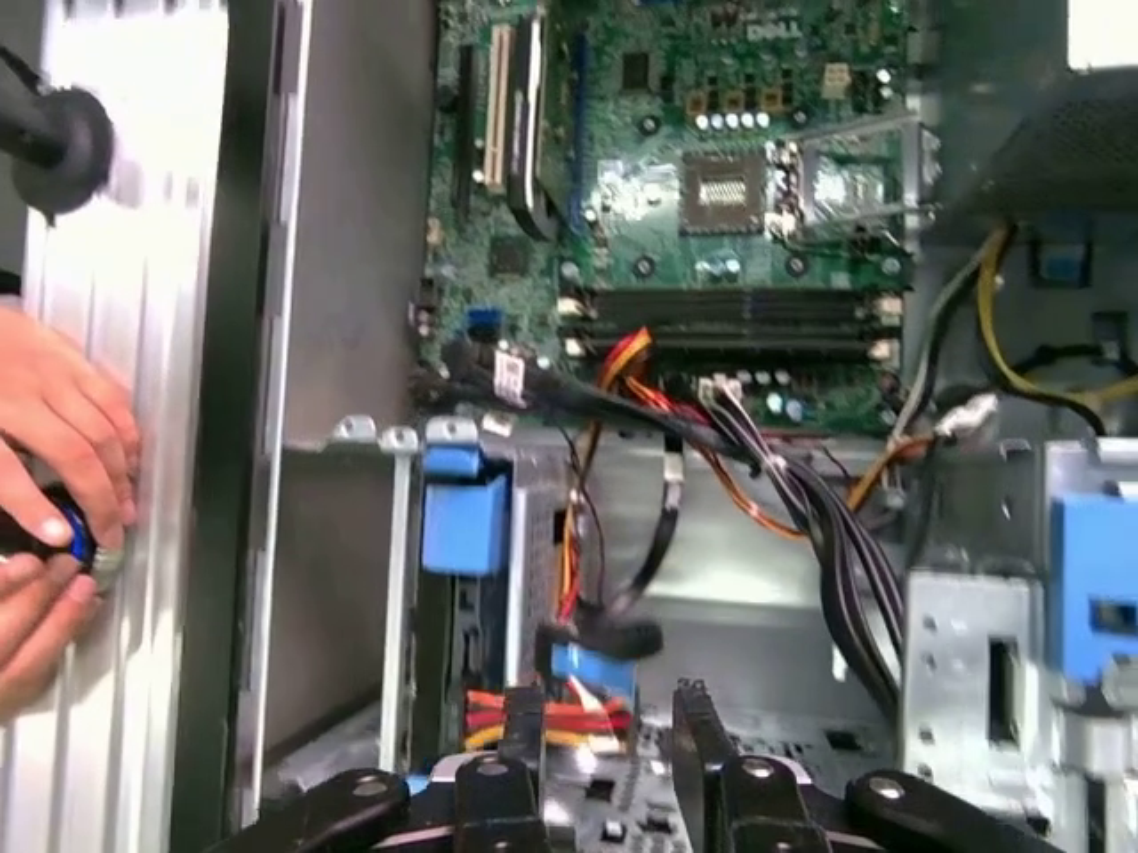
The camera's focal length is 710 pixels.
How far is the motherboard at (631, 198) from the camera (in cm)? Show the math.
True size ~ 24.0 cm
Opposite edges: (431, 183), (905, 219)
Size in pixels = sqrt((905 - 431)**2 + (219 - 183)**2) = 475 px
Depth = focal length * true size / size in pixels = 710 * 24.0 / 475 = 35.9 cm
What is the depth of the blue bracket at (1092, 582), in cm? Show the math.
True size ~ 4.7 cm
Opposite edges: (1092, 494), (1092, 683)
Size in pixels = 683 - 494 = 189 px
Depth = focal length * true size / size in pixels = 710 * 4.7 / 189 = 17.7 cm
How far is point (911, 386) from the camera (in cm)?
33.1
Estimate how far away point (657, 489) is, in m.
0.366
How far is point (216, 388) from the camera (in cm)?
22.6
